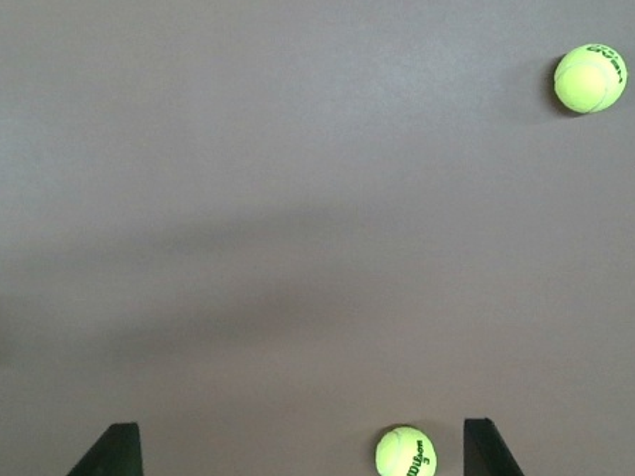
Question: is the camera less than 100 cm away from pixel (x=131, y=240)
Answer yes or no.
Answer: yes

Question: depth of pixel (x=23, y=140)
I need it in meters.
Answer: Somewhere near 0.604 m.

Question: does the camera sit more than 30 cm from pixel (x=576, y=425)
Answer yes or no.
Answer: yes

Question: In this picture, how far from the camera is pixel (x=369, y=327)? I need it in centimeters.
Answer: 62.9 cm, roughly.

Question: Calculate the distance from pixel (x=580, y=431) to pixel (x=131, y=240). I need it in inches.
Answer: It's about 22.5 in.

